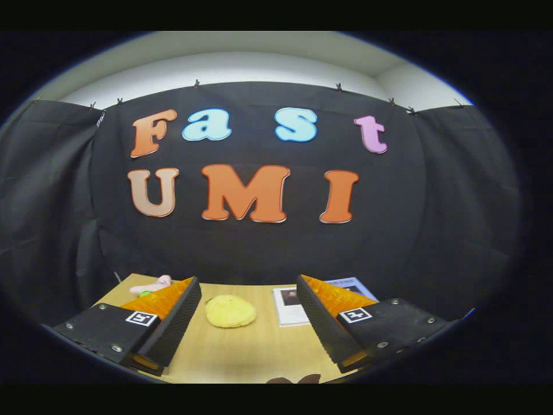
Operator: Hey, which is nearer the camera, the surface at column 224, row 165 or the surface at column 186, row 265?
Robot: Pretty sure it's the surface at column 224, row 165.
Operator: Give me the range from the camera to the surface at column 199, row 168. I need it in meters.
Robot: Its depth is about 0.623m.
Operator: Tell me the distance between the camera and the booklet seen at column 352, row 283. I need it in meters.
Robot: Roughly 0.705m.
Operator: Which of the surface at column 190, row 163 and the surface at column 372, row 222 is at the greater distance from the camera?
Robot: That would be the surface at column 372, row 222.
